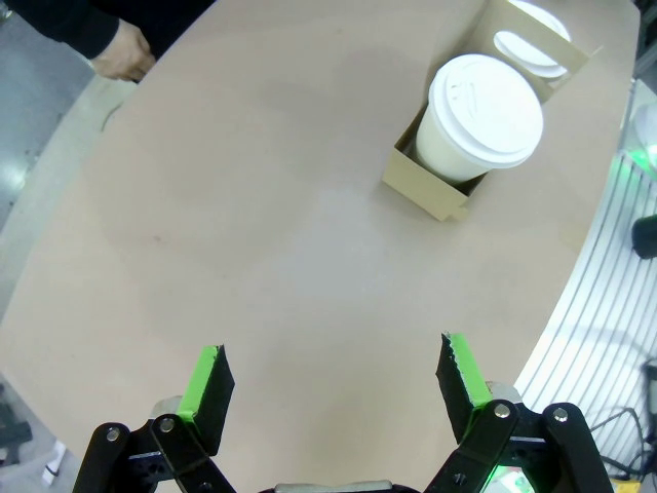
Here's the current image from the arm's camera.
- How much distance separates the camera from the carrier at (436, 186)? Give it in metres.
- 0.326 m.
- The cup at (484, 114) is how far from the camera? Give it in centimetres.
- 21.2 cm.
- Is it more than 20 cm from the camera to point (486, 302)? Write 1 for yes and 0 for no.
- 1
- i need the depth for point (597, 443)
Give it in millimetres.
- 491 mm.
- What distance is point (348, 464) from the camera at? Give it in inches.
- 14.4 in.
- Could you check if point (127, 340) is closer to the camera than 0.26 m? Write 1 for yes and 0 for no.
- 0
